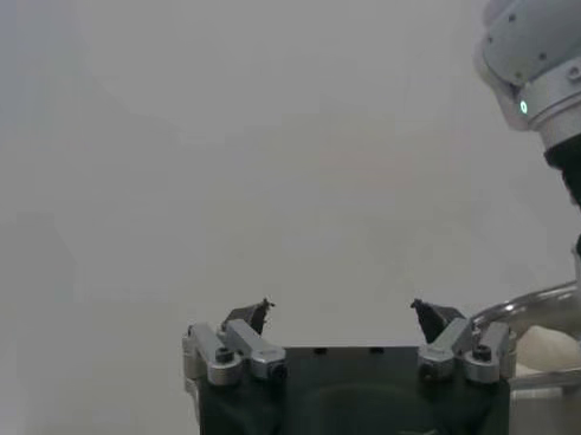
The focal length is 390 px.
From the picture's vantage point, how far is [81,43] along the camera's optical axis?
0.69 meters

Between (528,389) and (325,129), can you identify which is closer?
(528,389)

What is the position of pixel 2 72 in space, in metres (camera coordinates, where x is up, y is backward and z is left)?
(0.241, -0.685, 0.477)

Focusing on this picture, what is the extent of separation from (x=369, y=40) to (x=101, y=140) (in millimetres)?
503

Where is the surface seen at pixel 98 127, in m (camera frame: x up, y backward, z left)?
(0.153, -0.685, 0.323)

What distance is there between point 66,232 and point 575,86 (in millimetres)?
724

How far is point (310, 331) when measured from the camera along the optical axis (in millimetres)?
664

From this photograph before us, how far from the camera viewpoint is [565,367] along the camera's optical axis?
0.37 meters

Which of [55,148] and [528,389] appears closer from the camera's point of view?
[528,389]

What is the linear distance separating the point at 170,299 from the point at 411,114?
53.2 cm

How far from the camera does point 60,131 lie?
68.5 centimetres

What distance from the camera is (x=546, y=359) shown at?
1.260 feet

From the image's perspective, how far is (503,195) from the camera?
0.67 m

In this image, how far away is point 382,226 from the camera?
0.67 meters

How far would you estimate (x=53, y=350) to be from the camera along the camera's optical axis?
26.48 inches

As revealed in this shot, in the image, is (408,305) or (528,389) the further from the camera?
(408,305)

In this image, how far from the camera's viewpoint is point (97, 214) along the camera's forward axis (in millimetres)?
682

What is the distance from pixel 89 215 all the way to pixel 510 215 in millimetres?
733

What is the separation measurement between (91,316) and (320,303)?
0.38 meters

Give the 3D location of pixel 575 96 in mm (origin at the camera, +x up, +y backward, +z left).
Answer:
(87, -263, -205)

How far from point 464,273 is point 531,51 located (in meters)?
0.46
